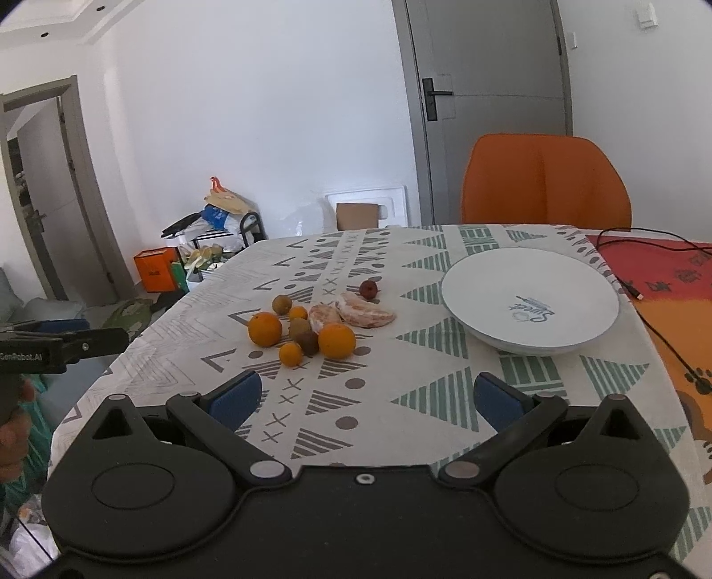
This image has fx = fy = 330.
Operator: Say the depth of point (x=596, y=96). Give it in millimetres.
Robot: Roughly 1004 mm.
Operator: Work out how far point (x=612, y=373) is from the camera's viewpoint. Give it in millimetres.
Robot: I'd estimate 248 mm.
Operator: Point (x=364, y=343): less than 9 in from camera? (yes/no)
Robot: no
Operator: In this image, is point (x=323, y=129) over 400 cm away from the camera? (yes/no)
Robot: no
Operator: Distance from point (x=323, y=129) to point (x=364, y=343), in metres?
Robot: They're about 1.650 m apart.
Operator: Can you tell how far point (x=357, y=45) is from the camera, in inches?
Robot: 54.5 in from the camera.
